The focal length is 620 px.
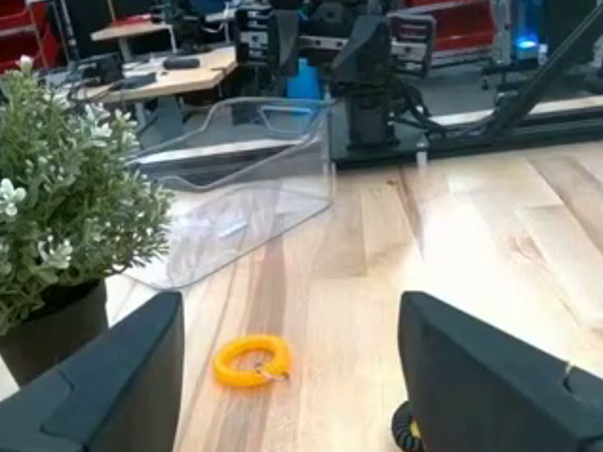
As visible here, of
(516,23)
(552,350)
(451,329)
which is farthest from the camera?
(516,23)

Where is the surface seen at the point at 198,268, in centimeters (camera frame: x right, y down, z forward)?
(-9.8, 4.0, 57.7)

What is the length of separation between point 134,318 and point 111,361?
0.017 m

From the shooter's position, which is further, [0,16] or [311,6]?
[0,16]

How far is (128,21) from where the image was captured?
4.538m

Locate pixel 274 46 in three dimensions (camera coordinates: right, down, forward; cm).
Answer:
(-2.6, -16.7, 57.1)

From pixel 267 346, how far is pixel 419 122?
44.6 cm

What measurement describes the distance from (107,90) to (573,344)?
2013 mm

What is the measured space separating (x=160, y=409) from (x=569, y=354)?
1.236 ft

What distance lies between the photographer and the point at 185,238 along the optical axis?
63.3cm

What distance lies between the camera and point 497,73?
4299mm

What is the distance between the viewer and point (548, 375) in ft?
0.248

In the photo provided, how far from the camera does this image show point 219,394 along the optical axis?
1.347 feet

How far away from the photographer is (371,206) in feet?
2.178

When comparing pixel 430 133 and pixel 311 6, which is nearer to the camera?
pixel 311 6

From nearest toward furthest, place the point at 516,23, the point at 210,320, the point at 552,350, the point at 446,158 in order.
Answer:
the point at 552,350 → the point at 210,320 → the point at 446,158 → the point at 516,23

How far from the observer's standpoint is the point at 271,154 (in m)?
0.832

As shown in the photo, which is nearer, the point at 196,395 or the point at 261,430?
the point at 261,430

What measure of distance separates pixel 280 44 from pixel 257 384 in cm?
31.4

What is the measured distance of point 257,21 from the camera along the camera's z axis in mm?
575

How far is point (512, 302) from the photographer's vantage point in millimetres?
466

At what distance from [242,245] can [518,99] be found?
1.263 feet

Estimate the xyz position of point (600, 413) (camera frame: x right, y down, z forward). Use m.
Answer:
(0.031, 0.019, 0.067)
